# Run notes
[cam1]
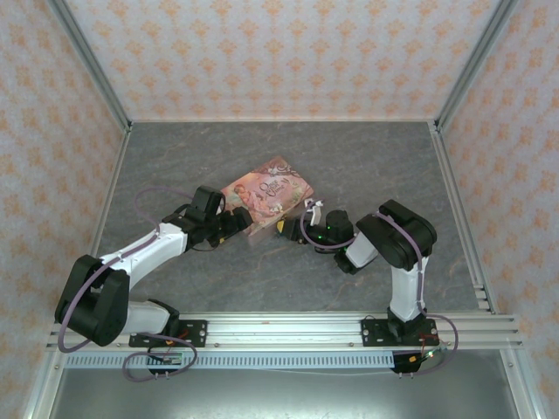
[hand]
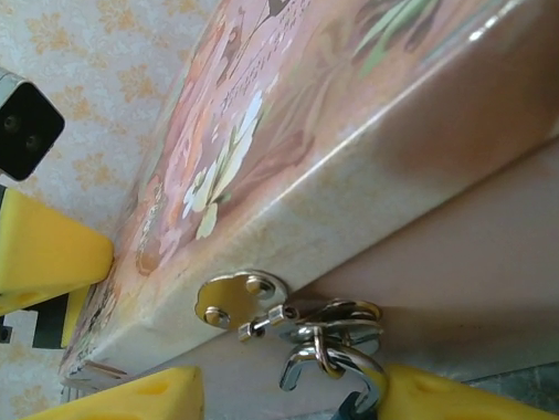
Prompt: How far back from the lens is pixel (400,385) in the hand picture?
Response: 0.077m

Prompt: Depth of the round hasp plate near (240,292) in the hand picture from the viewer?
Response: 0.074m

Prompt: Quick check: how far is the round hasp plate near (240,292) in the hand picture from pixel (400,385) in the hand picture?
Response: 0.034m

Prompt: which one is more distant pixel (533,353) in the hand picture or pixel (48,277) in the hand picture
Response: pixel (48,277) in the hand picture

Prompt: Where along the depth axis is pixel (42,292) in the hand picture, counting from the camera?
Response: 0.143m

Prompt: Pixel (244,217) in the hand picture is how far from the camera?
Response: 0.065m

